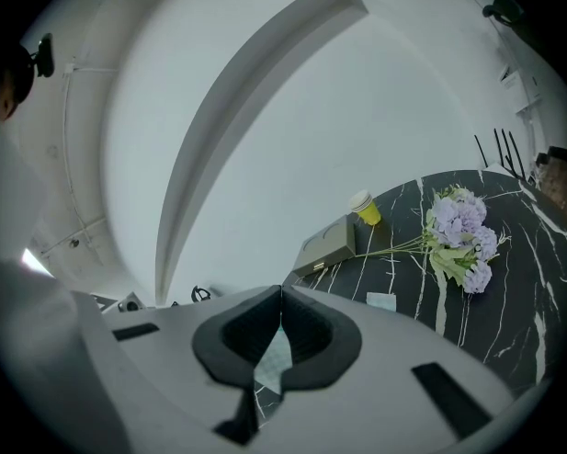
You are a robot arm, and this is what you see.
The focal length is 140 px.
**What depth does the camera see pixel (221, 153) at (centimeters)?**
61.4cm

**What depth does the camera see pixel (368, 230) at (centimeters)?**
40.5cm

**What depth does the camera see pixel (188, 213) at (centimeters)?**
85.4cm

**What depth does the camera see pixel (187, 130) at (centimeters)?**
44.1cm

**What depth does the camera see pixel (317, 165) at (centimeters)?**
54.1cm

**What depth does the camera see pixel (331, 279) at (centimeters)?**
38.6cm

